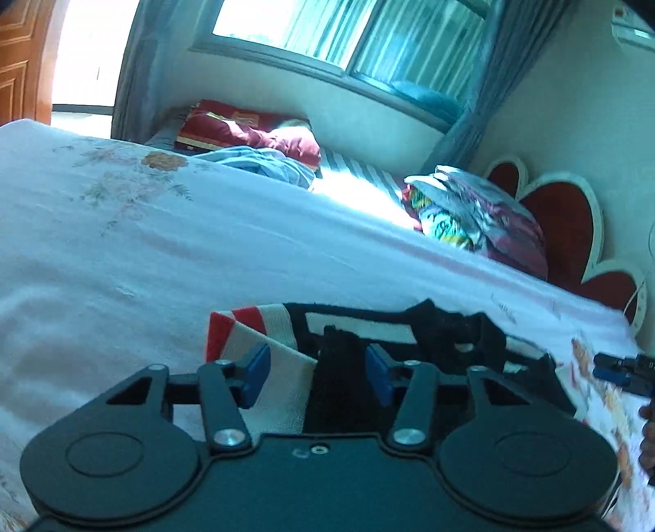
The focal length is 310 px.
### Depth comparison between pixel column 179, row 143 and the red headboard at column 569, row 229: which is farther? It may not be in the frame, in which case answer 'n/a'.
That's the red headboard at column 569, row 229.

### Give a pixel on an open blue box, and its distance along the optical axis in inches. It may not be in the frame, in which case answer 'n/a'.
n/a

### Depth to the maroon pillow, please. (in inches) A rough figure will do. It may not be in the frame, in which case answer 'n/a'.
47 inches, roughly.

